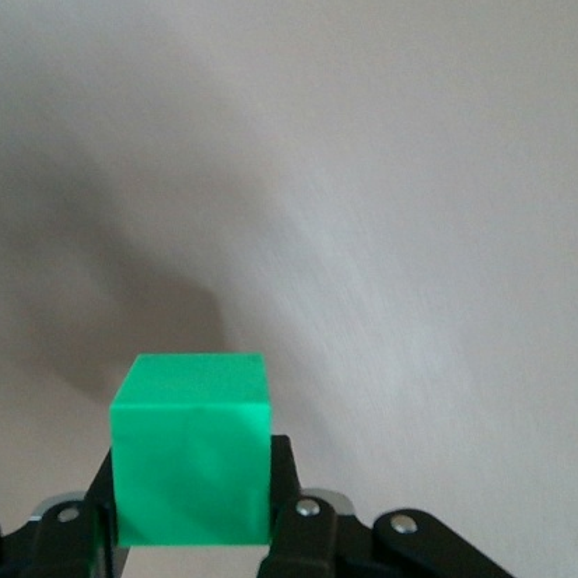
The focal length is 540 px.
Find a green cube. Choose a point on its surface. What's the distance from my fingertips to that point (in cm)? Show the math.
Where the fingertips would meet: pixel (201, 465), depth ≈ 16.4 cm
Green cube: pixel (188, 413), depth ≈ 11.6 cm
Ahead = object depth - fingertip depth = 11.6 - 16.4 = -4.8 cm
Right of the fingertips ≈ 0.0 cm
Down from the fingertips ≈ -2.9 cm
Total distance = √(ahead² + right² + down²) = √((-4.8)² + 0.0² + (-2.9)²) = 5.6 cm
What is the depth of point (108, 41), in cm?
18.5
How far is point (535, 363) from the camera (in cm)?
20.0
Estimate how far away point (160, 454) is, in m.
0.12
